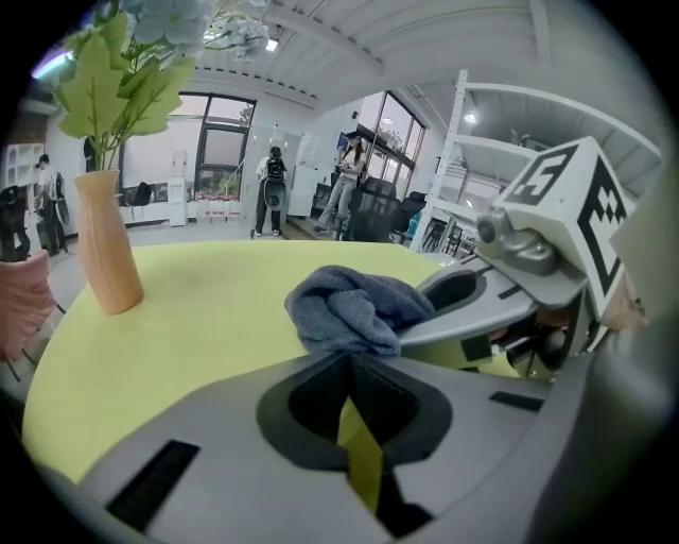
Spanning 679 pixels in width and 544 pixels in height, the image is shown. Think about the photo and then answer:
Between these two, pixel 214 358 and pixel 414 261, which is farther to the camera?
pixel 414 261

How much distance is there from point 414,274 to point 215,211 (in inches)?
140.04

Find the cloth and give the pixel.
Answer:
(355, 307)

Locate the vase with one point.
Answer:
(107, 245)

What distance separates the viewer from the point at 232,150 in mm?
2447

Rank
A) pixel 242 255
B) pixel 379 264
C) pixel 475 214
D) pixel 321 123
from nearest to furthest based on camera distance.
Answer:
pixel 242 255
pixel 379 264
pixel 475 214
pixel 321 123

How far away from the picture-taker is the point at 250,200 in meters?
2.645

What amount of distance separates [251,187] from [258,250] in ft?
10.272

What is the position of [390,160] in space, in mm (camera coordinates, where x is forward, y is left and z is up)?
(4876, -1700, 3886)

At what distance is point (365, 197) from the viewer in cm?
150.1

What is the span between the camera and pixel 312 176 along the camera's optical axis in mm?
3064

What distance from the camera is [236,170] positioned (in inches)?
102.61

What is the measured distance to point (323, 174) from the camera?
3581 mm

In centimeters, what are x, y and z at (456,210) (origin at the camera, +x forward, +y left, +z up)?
(77.9, -65.6, 34.8)

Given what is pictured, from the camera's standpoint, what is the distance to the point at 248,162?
7.496ft

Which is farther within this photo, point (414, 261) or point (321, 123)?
point (321, 123)

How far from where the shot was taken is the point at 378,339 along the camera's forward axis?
0.268 feet

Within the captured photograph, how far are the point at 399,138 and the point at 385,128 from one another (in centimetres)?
80.9

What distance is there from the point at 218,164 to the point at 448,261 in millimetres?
4178
